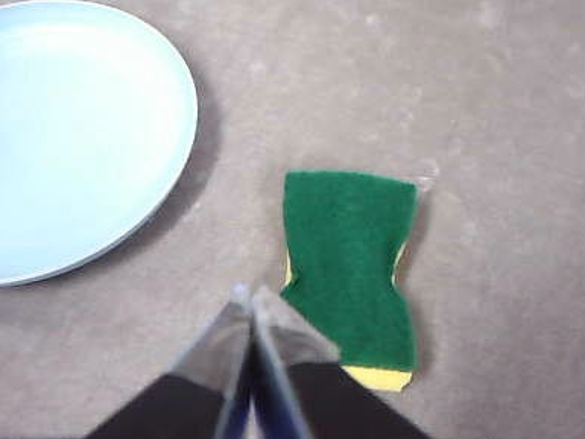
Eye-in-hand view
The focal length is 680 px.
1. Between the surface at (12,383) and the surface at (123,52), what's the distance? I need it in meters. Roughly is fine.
I'd say 0.20 m.
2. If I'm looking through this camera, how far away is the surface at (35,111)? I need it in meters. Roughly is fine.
The surface at (35,111) sits about 0.40 m away.
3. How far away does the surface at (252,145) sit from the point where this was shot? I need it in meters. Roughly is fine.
The surface at (252,145) sits about 0.40 m away.
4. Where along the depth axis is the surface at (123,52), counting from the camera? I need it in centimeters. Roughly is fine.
41 cm, roughly.
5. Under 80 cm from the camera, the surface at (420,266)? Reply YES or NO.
YES
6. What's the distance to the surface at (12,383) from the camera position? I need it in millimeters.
The camera is 331 mm from the surface at (12,383).
